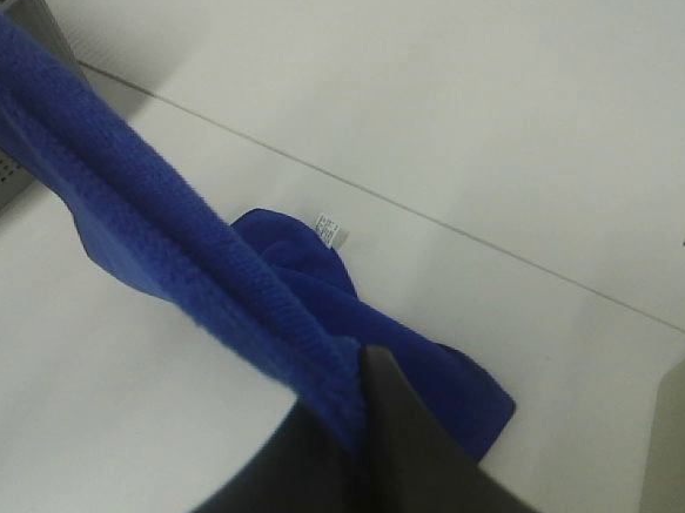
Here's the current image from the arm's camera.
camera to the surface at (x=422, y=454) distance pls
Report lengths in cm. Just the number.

8.0

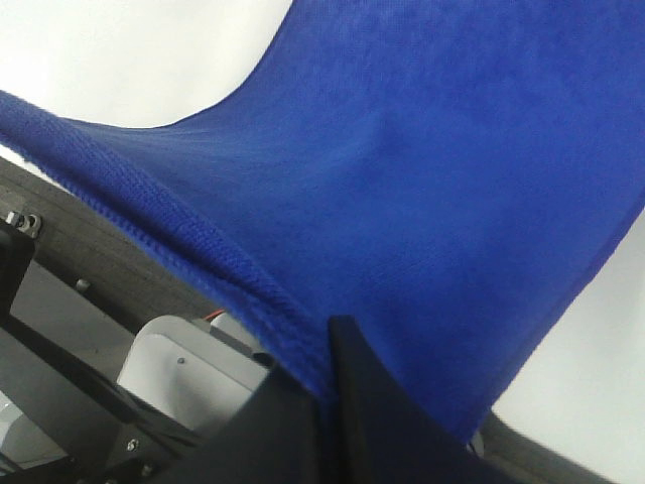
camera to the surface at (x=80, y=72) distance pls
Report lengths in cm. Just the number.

57.5

